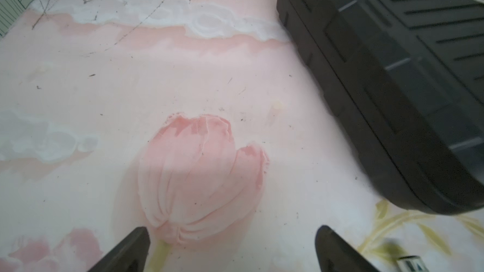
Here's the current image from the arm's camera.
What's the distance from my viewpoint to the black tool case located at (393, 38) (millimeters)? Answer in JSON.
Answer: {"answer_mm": 133}
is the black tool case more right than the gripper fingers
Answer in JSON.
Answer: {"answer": true}
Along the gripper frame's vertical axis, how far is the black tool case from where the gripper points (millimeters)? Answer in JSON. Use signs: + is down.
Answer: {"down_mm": -86}
